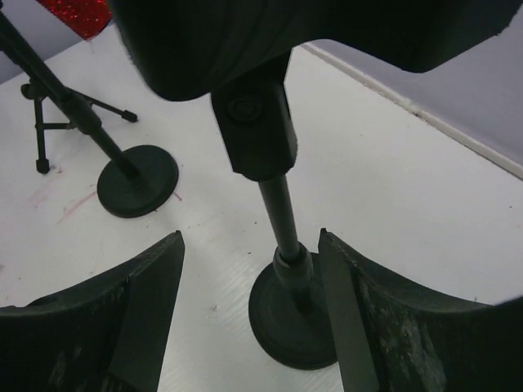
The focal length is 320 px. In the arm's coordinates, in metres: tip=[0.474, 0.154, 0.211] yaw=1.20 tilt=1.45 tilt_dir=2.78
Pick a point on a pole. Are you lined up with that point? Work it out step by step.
Pole: at (282, 214)
Where the gripper would land, going straight down: (250, 240)
Error right in the picture ≈ 0.016 m
Error up in the picture ≈ 0.006 m
Picture right, in the arm's axes = (cos(yaw), sin(yaw)) = (cos(1.20), sin(1.20)) = (0.362, 0.932)
Picture up, in the arm's axes = (-sin(yaw), cos(yaw)) = (-0.932, 0.362)
Move = error right × picture right + error up × picture up = 0.016 × (0.362, 0.932) + 0.006 × (-0.932, 0.362) = (0.000, 0.017) m
New position = tip + move = (0.474, 0.154) + (0.000, 0.017) = (0.474, 0.171) m
Distance to move = √(0.000² + 0.017²) = 0.017 m
Lined up (within 0.02 m)? 0.017 < 0.02, so yes
